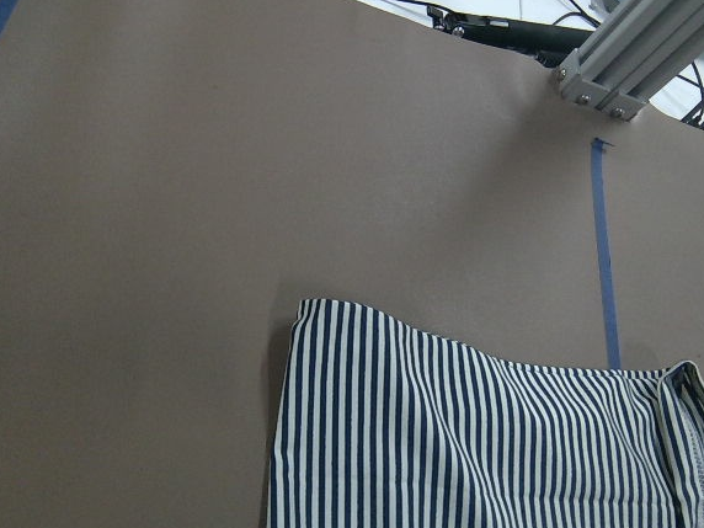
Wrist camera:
Depth estimate for the spot at <105, 113>, please. Answer in centimetres.
31.1
Which is closer: the spot at <75, 430>, the spot at <580, 396>?
spot at <75, 430>
Camera-to-spot at <315, 115> range? Answer in centimetres.
35.8
What's the camera's distance to the spot at <212, 426>? Answer in centimetres.
26.7
